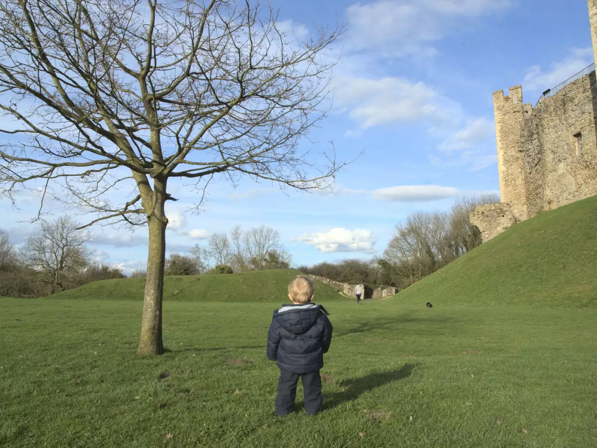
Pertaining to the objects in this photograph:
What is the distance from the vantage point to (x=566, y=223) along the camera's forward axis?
89.4 ft

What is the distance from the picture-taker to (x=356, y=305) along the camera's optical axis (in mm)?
32208

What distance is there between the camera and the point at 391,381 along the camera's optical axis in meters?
6.00

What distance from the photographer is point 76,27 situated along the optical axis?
6.81 meters

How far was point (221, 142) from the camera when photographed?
313 inches

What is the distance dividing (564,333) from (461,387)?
9.79 meters

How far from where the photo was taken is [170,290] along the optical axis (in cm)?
4278

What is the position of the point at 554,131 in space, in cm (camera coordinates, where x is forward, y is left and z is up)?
(3405, -2140, 776)

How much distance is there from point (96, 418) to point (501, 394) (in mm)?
4821

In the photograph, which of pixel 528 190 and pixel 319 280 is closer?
pixel 528 190

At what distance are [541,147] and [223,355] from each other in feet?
124

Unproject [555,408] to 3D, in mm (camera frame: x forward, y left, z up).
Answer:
(4590, -2895, -2082)

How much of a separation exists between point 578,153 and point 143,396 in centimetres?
3604

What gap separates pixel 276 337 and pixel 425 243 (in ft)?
194

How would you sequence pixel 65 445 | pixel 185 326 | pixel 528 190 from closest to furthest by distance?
pixel 65 445 < pixel 185 326 < pixel 528 190

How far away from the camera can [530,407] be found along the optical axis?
4667mm

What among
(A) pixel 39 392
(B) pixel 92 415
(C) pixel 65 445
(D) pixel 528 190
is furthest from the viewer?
(D) pixel 528 190

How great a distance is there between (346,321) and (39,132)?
44.6 feet

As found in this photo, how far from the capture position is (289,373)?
460 cm

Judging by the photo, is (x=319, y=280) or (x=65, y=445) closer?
(x=65, y=445)

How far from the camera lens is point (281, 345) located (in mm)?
4744

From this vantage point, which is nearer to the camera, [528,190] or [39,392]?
[39,392]

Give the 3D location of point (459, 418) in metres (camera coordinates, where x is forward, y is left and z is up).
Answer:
(4.38, -1.73, -2.08)
